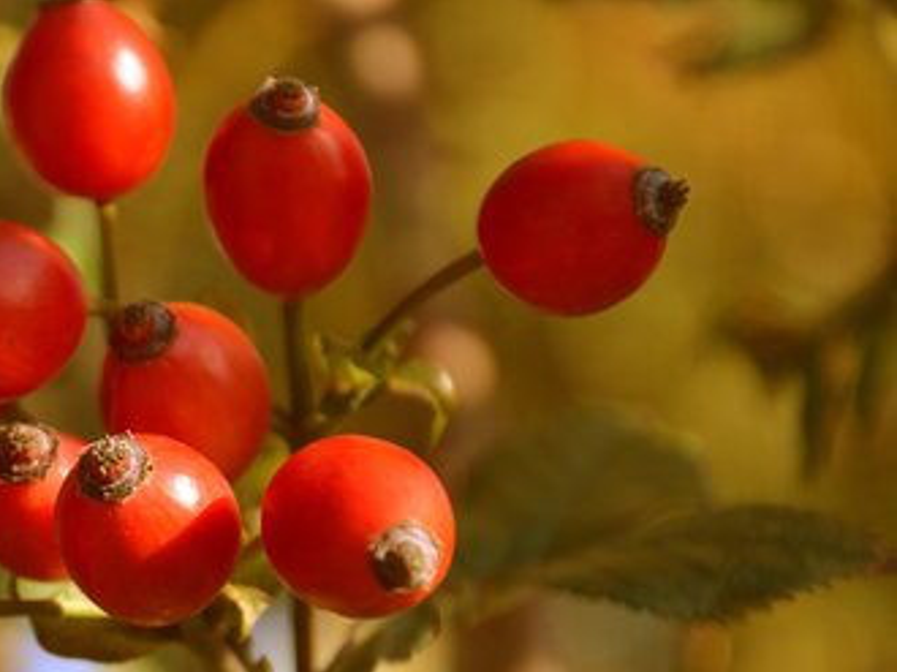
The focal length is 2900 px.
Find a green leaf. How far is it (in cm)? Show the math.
Location: (718, 561)
Endpoints: (531, 578), (879, 545)
Span in the image = √((879 − 531)² + (578 − 545)²) = 350 px
Physical span ≈ 2.9 cm
Distance from the camera = focal length × physical span / span in the image = 2900 × 2.9 / 350 = 24.0 cm
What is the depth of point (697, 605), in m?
0.236
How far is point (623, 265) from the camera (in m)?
0.214
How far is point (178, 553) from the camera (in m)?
0.202
